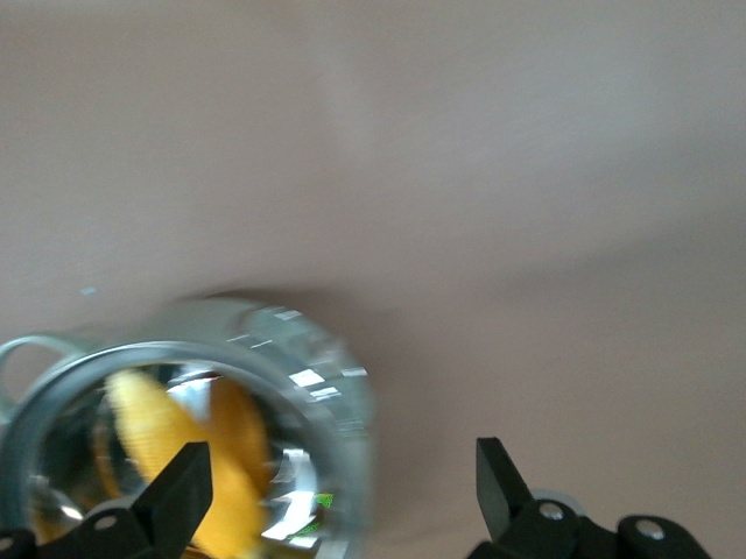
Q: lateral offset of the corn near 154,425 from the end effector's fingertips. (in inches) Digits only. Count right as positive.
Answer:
-5.0
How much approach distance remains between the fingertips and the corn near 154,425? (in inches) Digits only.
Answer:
4.6
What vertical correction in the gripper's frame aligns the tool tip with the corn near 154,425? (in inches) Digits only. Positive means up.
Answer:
-1.8
